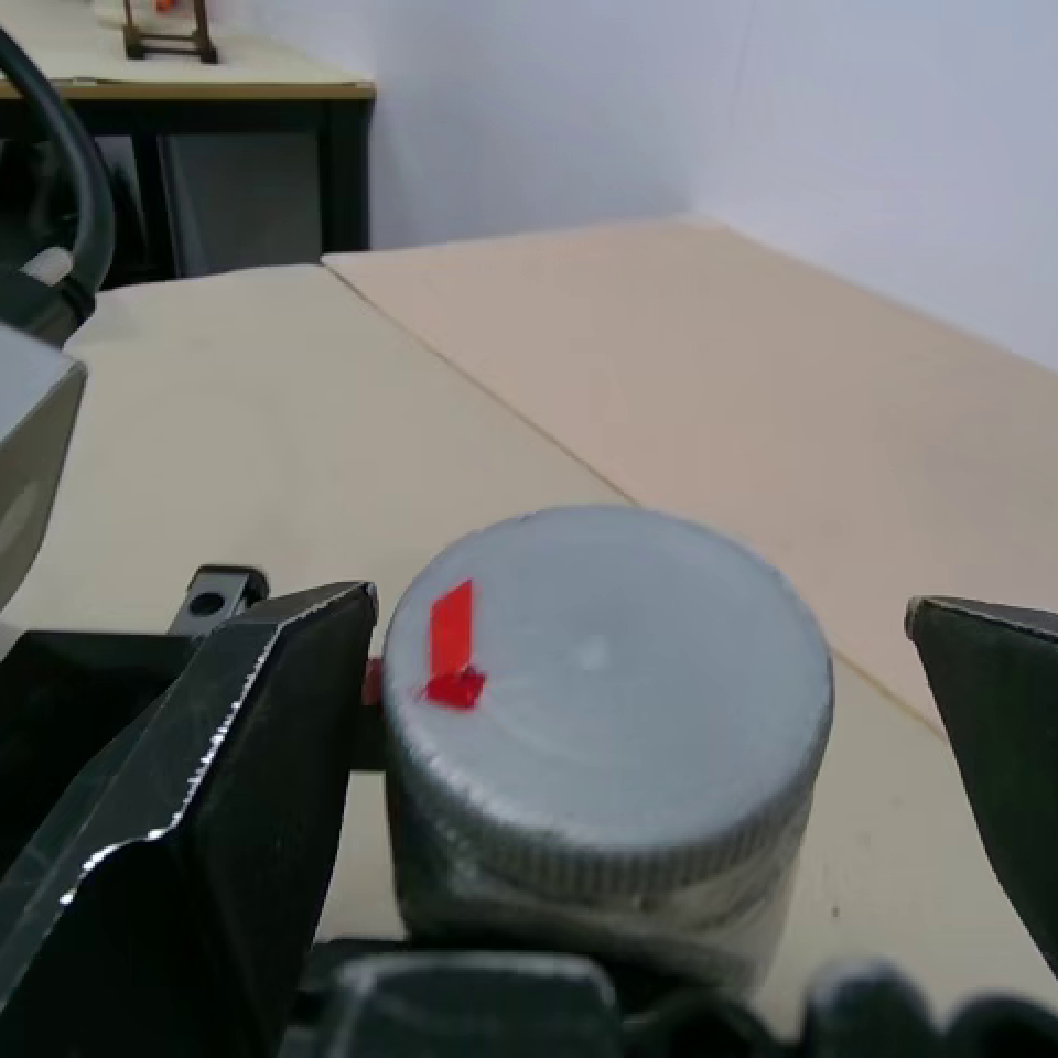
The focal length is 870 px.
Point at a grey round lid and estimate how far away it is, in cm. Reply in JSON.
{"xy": [640, 739], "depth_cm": 8.0}
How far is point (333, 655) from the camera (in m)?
0.083
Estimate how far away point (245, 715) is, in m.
0.066
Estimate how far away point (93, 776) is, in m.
0.061
